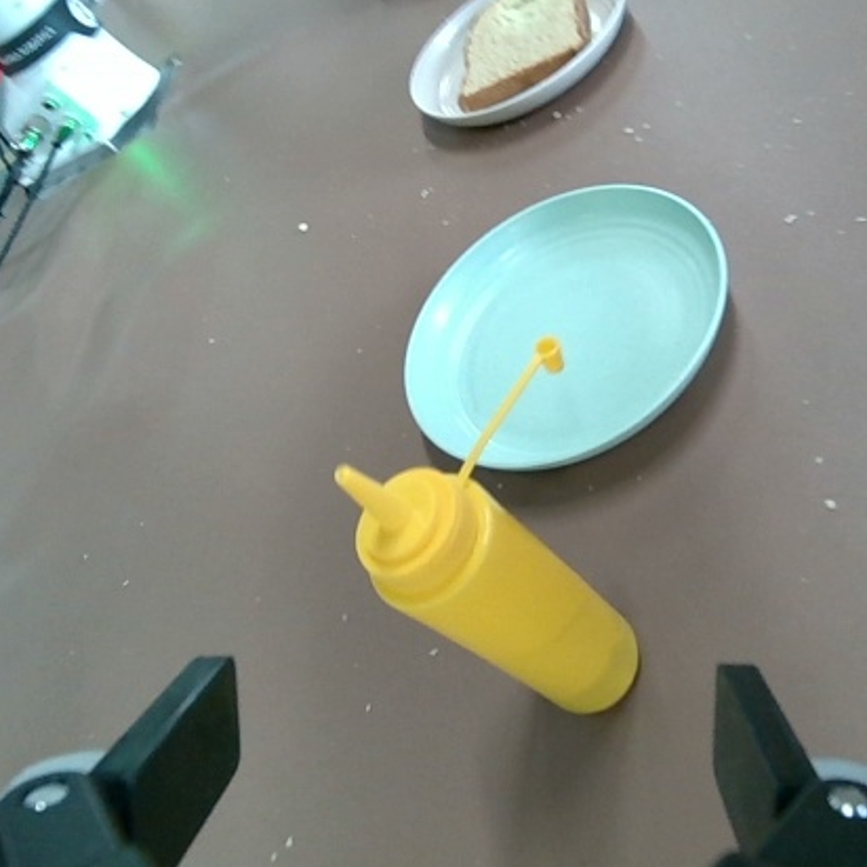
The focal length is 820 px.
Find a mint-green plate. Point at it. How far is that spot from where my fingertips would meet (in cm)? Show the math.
Where the fingertips would meet: pixel (484, 681), depth ≈ 16.4 cm
Mint-green plate: pixel (613, 270), depth ≈ 48.9 cm
Forward = object depth − fingertip depth = 48.9 − 16.4 = 32.5 cm
Right of the fingertips ≈ 5.6 cm
Down from the fingertips ≈ -12.8 cm
Straight-line distance = √(forward² + right² + down²) = √(32.5² + 5.6² + (-12.8)²) = 35.4 cm
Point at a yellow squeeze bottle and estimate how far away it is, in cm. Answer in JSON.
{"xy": [445, 554], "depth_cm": 24.4}
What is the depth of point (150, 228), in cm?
83.8
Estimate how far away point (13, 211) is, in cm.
105.7
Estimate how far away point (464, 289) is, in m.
0.525
